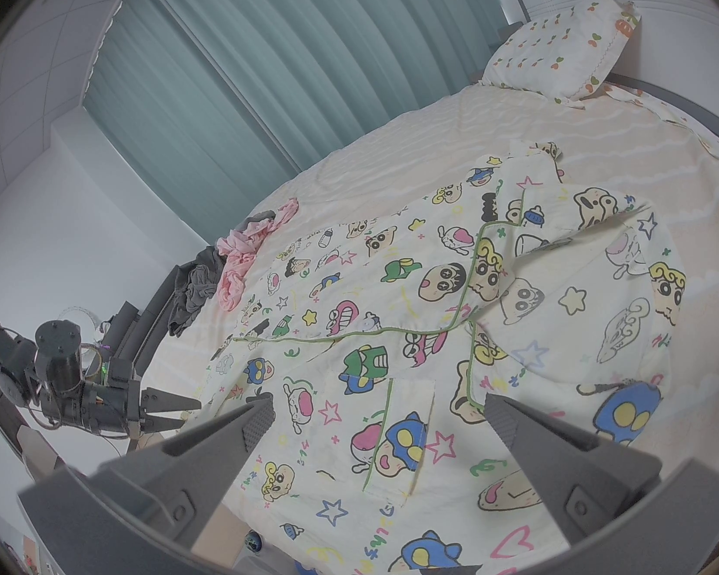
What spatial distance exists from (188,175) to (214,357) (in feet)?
7.252

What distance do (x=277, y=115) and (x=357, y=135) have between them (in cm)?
58.0

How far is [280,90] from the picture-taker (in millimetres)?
1144

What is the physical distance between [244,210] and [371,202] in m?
1.993

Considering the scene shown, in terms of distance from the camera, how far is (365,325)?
0.232 metres

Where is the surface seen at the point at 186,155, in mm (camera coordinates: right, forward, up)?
(-1548, 1533, 1163)

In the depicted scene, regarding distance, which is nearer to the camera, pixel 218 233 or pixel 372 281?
pixel 372 281

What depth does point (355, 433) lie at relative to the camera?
169 millimetres

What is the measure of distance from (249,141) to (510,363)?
198.7 centimetres

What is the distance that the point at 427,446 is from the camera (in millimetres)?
132

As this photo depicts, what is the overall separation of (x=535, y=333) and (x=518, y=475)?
9.6 centimetres

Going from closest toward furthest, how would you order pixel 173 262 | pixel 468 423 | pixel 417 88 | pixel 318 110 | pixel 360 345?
1. pixel 468 423
2. pixel 360 345
3. pixel 417 88
4. pixel 318 110
5. pixel 173 262

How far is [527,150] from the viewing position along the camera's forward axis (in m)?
0.191

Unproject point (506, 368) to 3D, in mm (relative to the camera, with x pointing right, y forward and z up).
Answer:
(96, 125, -53)

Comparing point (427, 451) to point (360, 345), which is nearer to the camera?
point (427, 451)

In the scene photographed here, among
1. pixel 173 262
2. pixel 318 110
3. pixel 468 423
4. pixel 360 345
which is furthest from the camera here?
pixel 173 262

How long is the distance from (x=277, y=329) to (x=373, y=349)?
17.8 cm

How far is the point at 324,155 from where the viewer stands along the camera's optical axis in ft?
4.855

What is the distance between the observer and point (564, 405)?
0.253ft

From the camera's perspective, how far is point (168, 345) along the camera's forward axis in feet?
2.377

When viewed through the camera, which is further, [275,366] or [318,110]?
[318,110]

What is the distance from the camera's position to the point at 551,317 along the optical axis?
12.8 centimetres

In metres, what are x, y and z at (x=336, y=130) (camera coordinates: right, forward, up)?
(-0.167, 1.326, 1.049)
